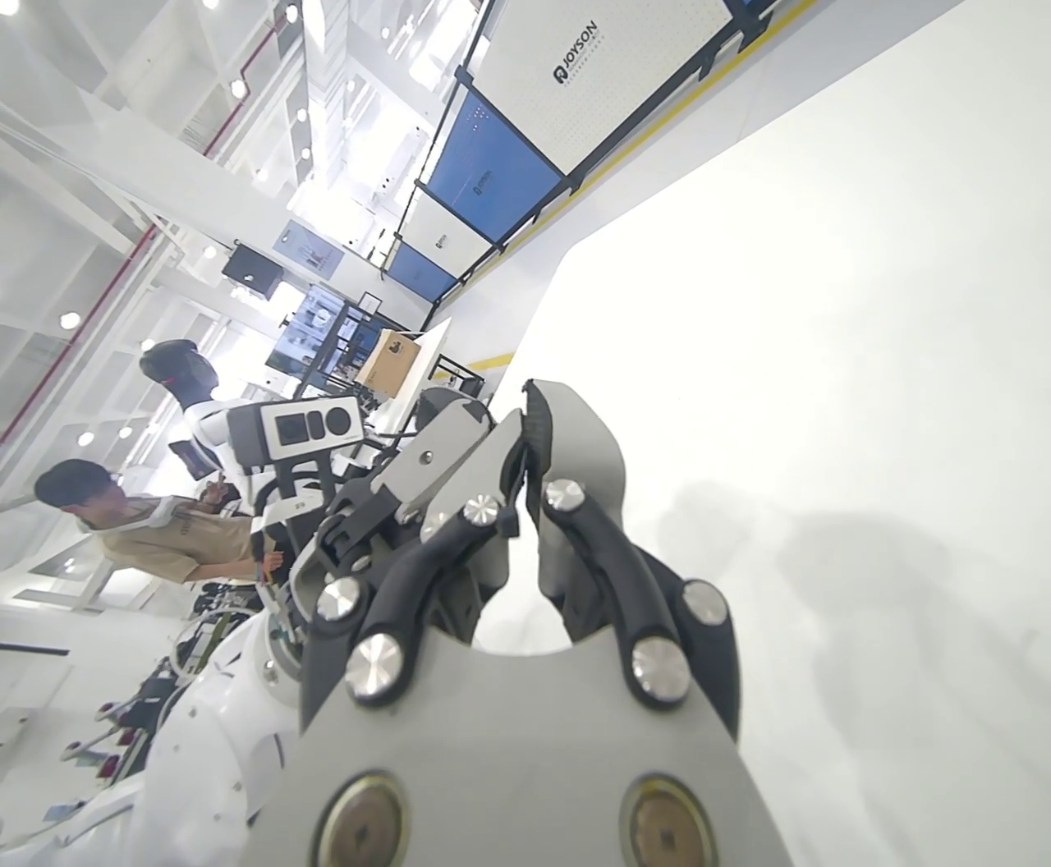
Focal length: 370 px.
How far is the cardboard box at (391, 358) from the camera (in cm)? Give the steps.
Actual size ≈ 28.3 cm
Edge pixels: (373, 390), (404, 336)
Size in pixels = √((404 - 373)² + (390 - 336)²) = 62 px
Distance from the camera = focal length · actual size / size in pixels = 370 · 28.3 / 62 = 168.9 cm
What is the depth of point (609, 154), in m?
2.470
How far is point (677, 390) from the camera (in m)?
0.310
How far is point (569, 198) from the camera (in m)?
2.773
